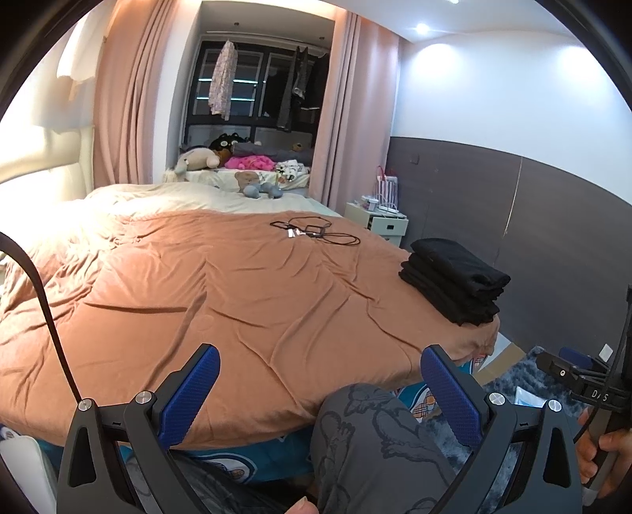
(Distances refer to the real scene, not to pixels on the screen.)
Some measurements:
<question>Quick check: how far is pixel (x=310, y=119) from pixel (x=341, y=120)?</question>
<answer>1.05 m</answer>
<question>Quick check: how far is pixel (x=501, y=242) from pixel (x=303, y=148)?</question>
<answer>2.22 m</answer>
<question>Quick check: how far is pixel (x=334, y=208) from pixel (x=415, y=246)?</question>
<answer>1.34 m</answer>
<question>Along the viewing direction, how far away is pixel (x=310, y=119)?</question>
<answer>2.50 m</answer>
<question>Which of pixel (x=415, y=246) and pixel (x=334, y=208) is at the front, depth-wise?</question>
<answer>Pixel (x=415, y=246)</answer>
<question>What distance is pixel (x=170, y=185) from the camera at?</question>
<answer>1.28 m</answer>
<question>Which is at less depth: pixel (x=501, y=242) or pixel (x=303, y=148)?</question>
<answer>Pixel (x=501, y=242)</answer>
